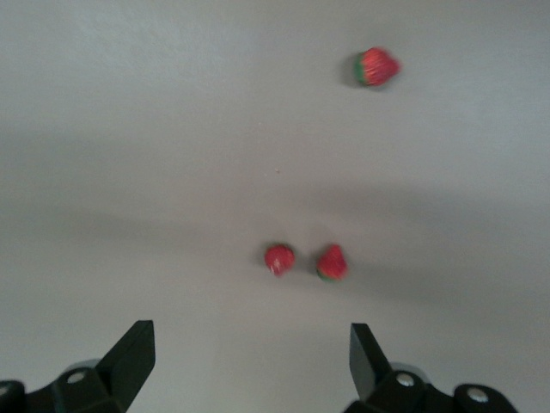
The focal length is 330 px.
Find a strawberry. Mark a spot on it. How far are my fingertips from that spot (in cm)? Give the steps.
Where the fingertips would meet: at (255, 329), depth ≈ 16.4 cm
Strawberry: at (376, 66), depth ≈ 28.9 cm
Ahead = object depth − fingertip depth = 28.9 − 16.4 = 12.5 cm
Right of the fingertips ≈ 9.8 cm
Down from the fingertips ≈ -18.3 cm
Distance = √(ahead² + right² + down²) = √(12.5² + 9.8² + (-18.3)²) = 24.2 cm
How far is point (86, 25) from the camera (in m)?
0.306
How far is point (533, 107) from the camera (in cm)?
31.6
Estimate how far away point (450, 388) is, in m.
0.405
